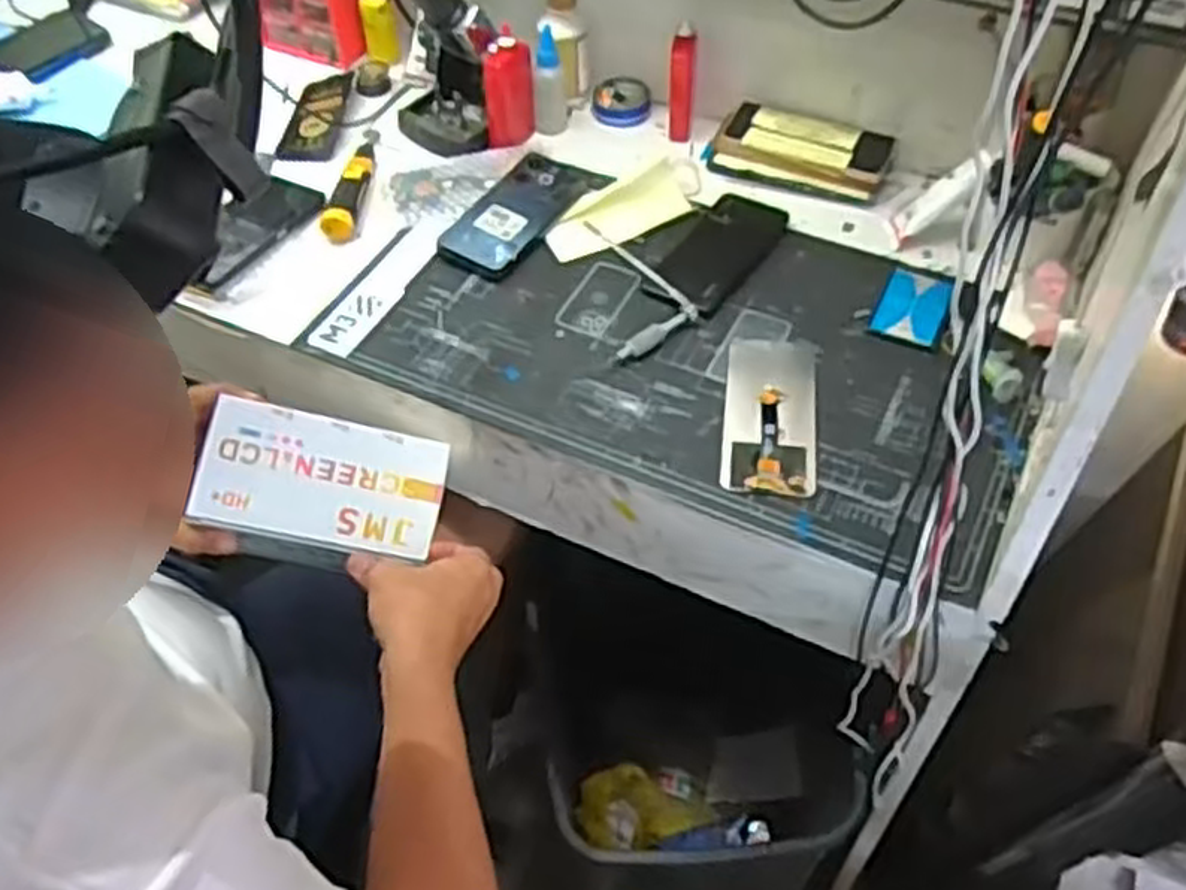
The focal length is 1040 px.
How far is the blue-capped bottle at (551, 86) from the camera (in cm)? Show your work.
Opposite edges: (548, 24), (552, 135)
Real size across the line of sight: about 11.1 cm
Size in the image = sqrt((552 - 548)^2 + (135 - 24)^2) = 111 px
Distance from the camera = focal length * real size / size in the image = 1040 * 11.1 / 111 = 104.0 cm
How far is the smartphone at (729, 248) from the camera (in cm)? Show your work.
Opposite edges: (785, 211), (696, 308)
Real size across the line of sight: about 12.1 cm
Size in the image = sqrt((785 - 696)^2 + (308 - 211)^2) = 132 px
Distance from the camera = focal length * real size / size in the image = 1040 * 12.1 / 132 = 95.3 cm
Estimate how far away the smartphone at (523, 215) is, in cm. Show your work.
Opposite edges: (437, 251), (610, 179)
Real size across the line of sight: about 17.9 cm
Size in the image = sqrt((610 - 437)^2 + (251 - 179)^2) = 187 px
Distance from the camera = focal length * real size / size in the image = 1040 * 17.9 / 187 = 99.6 cm
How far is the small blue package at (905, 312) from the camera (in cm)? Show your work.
Opposite edges: (878, 299), (947, 319)
Real size across the line of sight: about 6.2 cm
Size in the image = sqrt((947 - 878)^2 + (319 - 299)^2) = 72 px
Distance from the camera = focal length * real size / size in the image = 1040 * 6.2 / 72 = 89.6 cm
